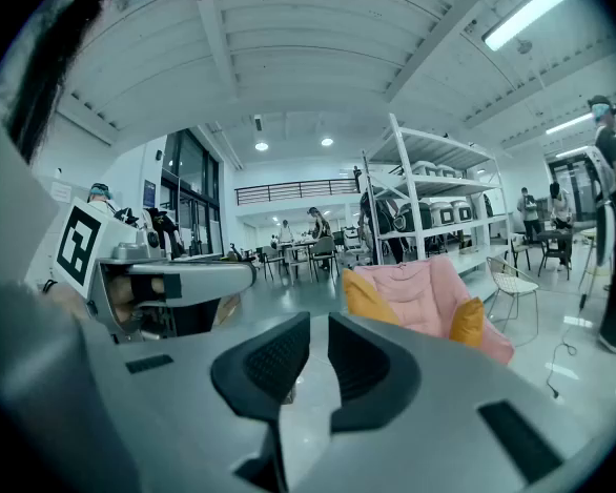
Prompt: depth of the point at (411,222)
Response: 116.0 centimetres

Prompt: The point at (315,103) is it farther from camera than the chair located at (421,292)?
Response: Yes

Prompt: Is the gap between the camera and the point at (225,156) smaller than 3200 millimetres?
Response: No

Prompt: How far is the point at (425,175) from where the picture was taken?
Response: 116.5 centimetres

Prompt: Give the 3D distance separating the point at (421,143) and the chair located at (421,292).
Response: 137.4 centimetres

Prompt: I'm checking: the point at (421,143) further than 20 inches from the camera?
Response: Yes

